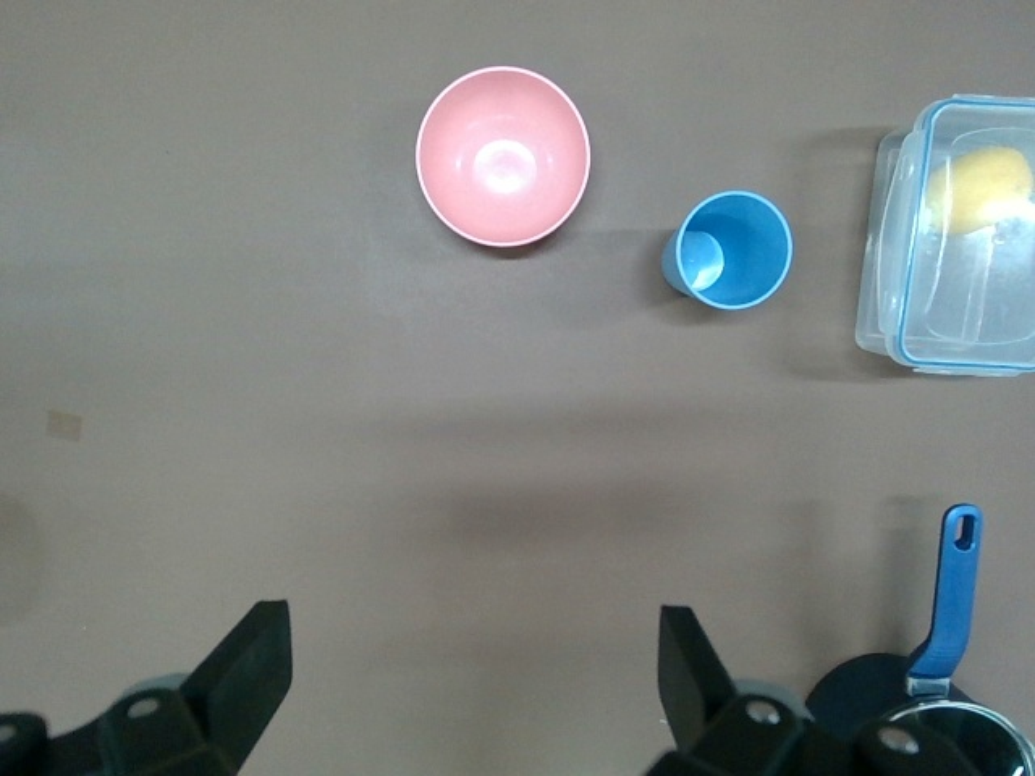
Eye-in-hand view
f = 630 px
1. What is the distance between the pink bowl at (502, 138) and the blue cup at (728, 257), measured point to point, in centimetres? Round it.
The distance is about 22 centimetres.
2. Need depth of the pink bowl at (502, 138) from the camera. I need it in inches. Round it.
About 20 inches from the camera.
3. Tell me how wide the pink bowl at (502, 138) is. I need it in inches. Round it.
Approximately 5 inches.
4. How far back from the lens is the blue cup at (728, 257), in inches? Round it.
Estimated at 21 inches.
